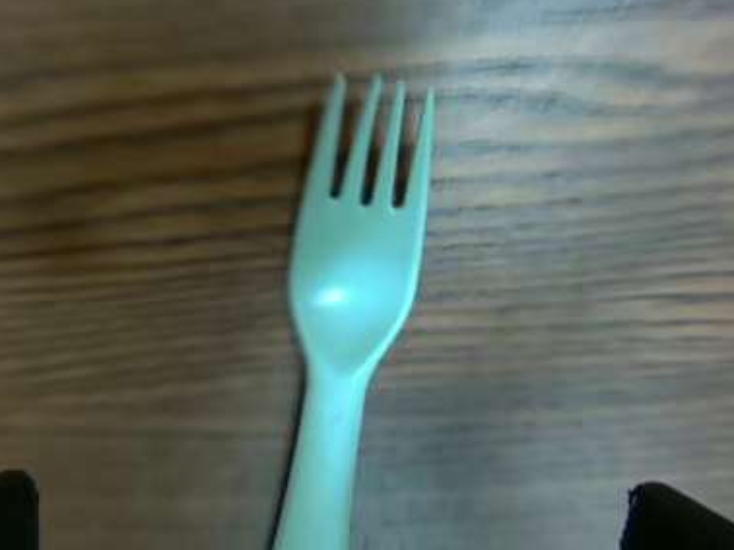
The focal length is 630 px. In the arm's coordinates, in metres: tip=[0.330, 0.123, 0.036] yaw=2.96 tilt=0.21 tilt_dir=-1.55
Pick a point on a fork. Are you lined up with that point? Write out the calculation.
Fork: at (356, 286)
Where the gripper would land: (339, 397)
Offset right in the image: about 0.004 m
Offset up in the image: about 0.025 m
Image right, in the arm's axes = (cos(yaw), sin(yaw)) = (cos(2.96), sin(2.96)) = (-0.984, 0.181)
Image up, in the arm's axes = (-sin(yaw), cos(yaw)) = (-0.181, -0.984)
Move = offset right * image right + offset up * image up = 0.004 * (-0.984, 0.181) + 0.025 * (-0.181, -0.984) = (-0.008, -0.024) m
Goal = tip + move = (0.330, 0.123) + (-0.008, -0.024) = (0.322, 0.099) m
Distance to move = sqrt((-0.008)^2 + (-0.024)^2) = 0.025 m
Lined up (within 0.02 m)? 0.025 >= 0.02, so no
